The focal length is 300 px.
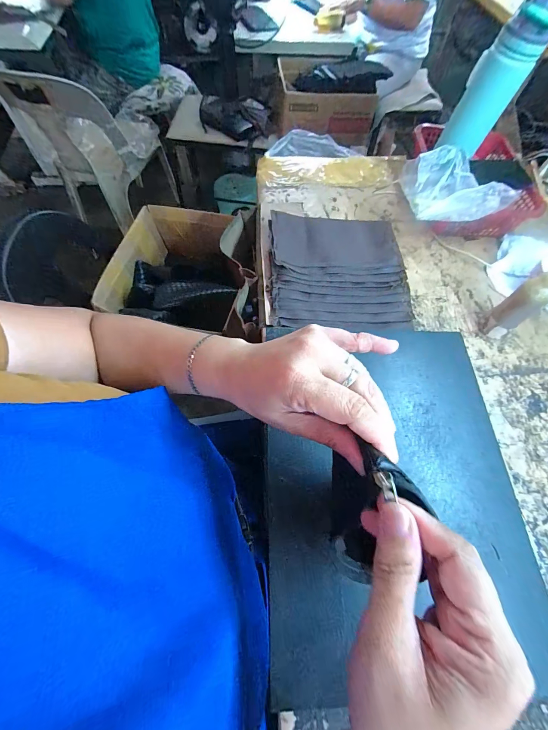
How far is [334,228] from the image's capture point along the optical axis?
1.884 ft

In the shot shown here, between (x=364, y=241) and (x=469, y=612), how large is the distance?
0.56 meters

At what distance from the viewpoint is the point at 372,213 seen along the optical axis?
62.8cm

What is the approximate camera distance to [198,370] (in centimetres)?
24.5

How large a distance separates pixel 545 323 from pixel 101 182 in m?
1.68

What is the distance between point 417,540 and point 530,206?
650mm

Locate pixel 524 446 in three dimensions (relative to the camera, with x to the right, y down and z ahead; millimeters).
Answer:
(345, 112, 419)

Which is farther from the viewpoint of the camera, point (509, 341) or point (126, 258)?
point (126, 258)

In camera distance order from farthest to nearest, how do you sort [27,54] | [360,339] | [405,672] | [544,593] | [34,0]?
[34,0] > [27,54] > [544,593] > [360,339] > [405,672]

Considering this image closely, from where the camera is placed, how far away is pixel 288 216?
556mm

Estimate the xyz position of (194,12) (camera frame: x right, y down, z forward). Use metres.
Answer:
(-0.473, -2.101, 1.812)

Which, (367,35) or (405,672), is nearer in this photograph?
(405,672)

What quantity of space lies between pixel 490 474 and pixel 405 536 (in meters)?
0.32

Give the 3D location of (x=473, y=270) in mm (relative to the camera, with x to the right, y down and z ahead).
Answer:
(372, -177, 566)

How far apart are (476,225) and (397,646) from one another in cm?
66.2

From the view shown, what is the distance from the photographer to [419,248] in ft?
1.91

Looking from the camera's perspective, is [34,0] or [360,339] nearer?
[360,339]

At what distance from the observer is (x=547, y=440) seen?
428 millimetres

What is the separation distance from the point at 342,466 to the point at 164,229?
35.77 inches

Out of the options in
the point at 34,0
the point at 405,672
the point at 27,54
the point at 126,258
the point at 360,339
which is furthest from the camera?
the point at 34,0

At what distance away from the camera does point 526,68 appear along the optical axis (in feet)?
1.59

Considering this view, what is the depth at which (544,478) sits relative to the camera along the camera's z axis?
1.318 feet

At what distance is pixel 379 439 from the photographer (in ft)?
0.57
